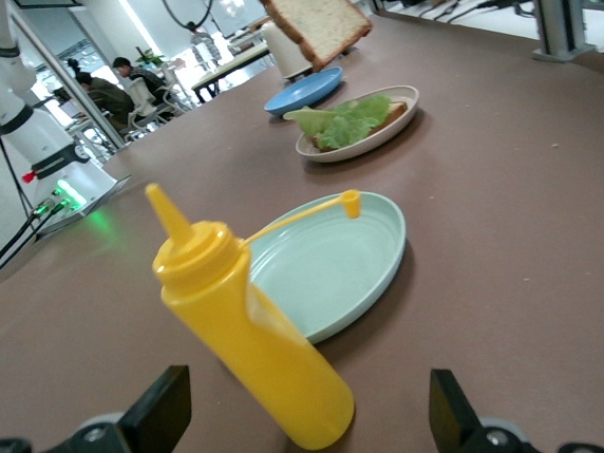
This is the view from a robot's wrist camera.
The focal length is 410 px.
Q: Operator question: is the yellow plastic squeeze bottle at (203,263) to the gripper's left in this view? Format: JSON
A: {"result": true}
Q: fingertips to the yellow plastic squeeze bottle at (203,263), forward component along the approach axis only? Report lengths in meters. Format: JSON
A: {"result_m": 0.017}
